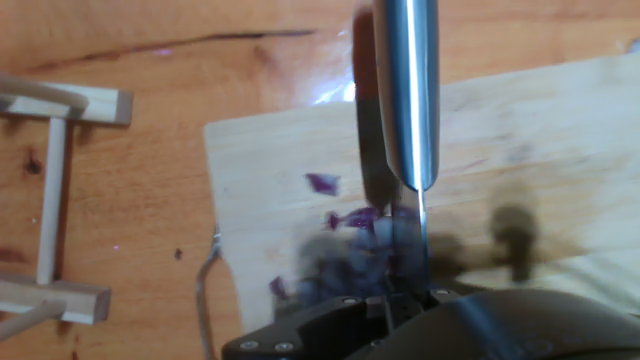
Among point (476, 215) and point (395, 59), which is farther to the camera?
point (476, 215)

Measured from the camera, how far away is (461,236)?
27.0cm

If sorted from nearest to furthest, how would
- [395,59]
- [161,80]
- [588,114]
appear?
1. [395,59]
2. [588,114]
3. [161,80]

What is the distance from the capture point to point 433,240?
0.270 metres

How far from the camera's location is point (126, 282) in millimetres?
294

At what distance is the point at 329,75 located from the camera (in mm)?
284

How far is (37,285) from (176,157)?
0.378 ft

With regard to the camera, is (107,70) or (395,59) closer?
(395,59)

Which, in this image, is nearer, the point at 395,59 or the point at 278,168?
the point at 395,59

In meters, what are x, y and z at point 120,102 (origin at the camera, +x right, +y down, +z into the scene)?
(-0.123, -0.048, 0.272)

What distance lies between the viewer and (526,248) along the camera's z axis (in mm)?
269

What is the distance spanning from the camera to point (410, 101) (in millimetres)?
158

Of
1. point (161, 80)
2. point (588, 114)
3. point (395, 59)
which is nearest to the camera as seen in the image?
point (395, 59)

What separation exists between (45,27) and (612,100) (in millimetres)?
348

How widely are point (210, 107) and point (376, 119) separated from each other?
10.5 cm

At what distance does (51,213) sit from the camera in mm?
278

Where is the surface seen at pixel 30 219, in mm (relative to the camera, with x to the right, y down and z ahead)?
(-191, 24, 293)

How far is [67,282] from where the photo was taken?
291 millimetres

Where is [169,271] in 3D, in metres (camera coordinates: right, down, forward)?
(-0.101, 0.058, 0.293)

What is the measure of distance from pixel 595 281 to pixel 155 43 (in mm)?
305

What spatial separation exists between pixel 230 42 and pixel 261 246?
12.8 centimetres

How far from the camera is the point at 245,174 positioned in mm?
271
